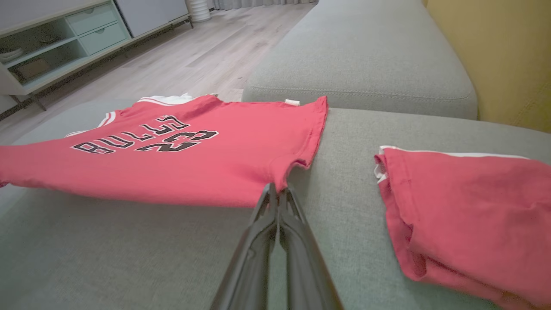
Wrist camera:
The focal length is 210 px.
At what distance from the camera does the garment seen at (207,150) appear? Around 10.1 inches.
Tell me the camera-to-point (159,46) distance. Around 88.0 inches.
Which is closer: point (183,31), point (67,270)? That would be point (67,270).
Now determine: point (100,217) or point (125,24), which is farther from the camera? Point (125,24) sits farther back.
